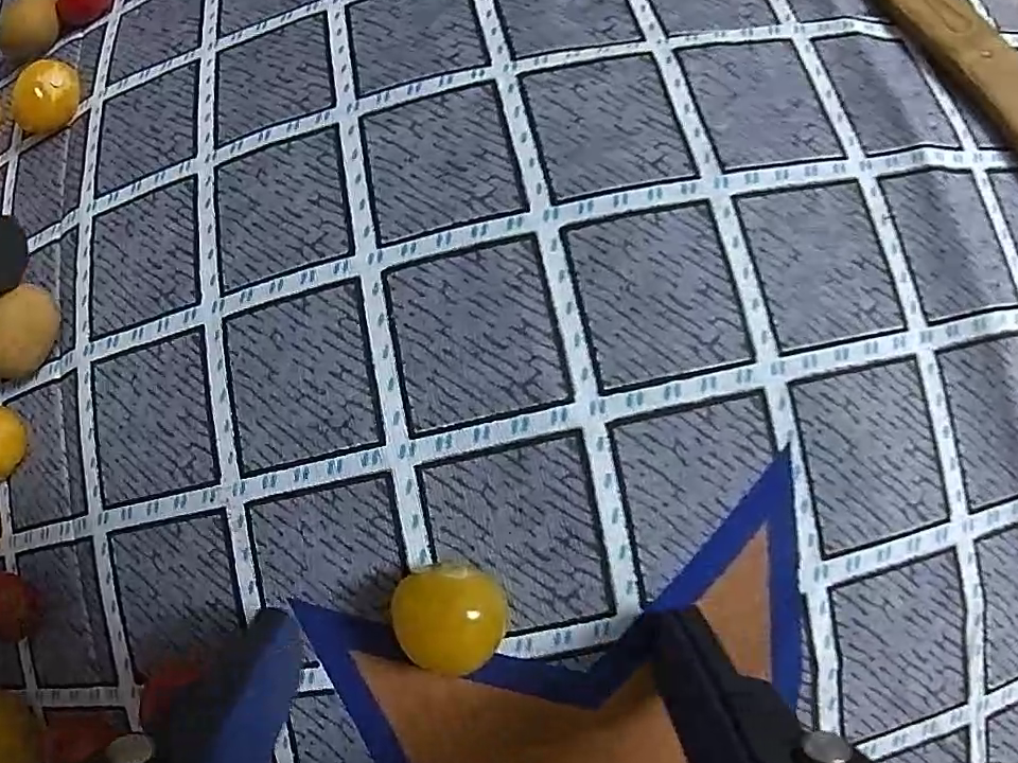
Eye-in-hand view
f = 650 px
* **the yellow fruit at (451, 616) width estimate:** 2.2 cm
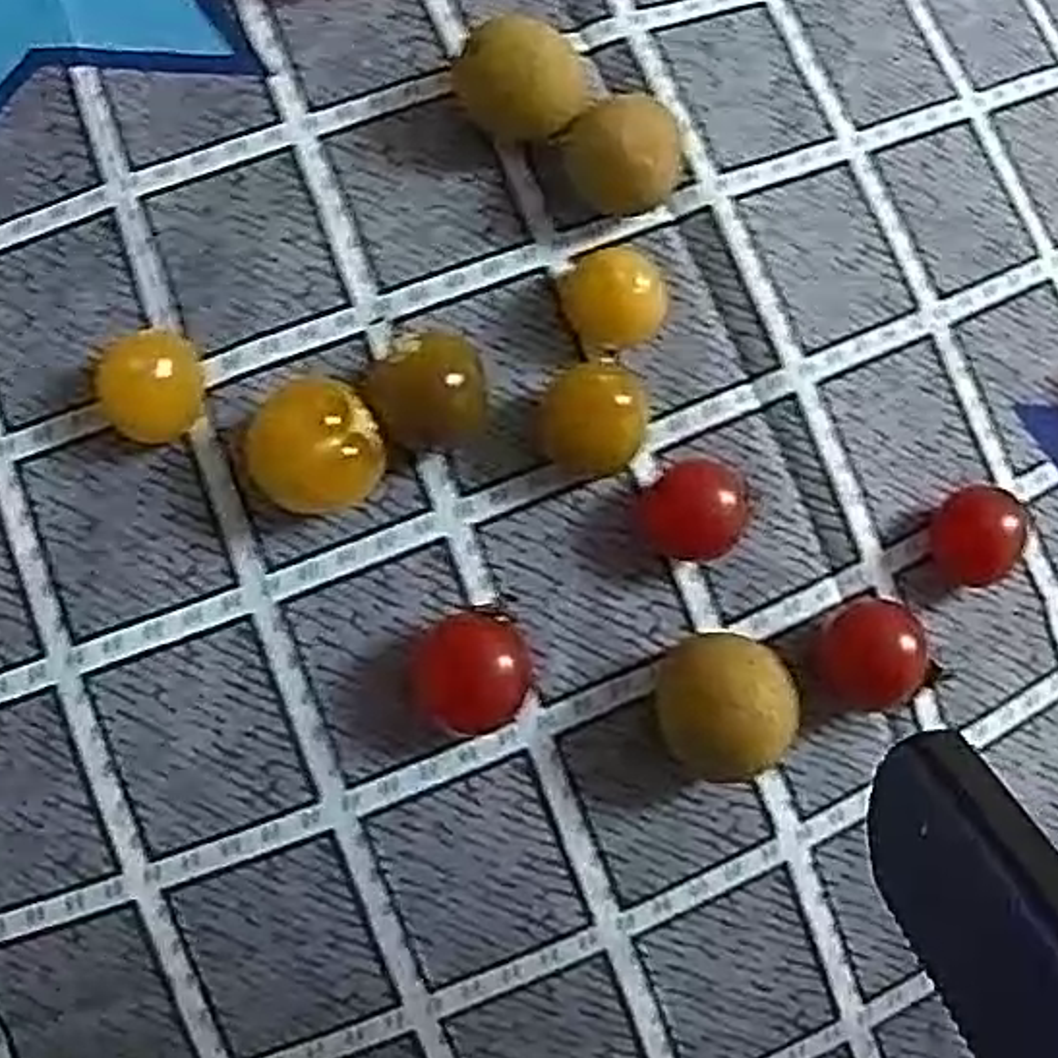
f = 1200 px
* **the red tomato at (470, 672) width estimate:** 2.3 cm
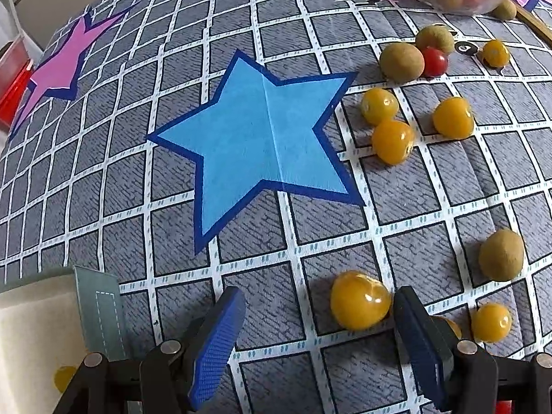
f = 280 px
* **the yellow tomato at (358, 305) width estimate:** 2.5 cm
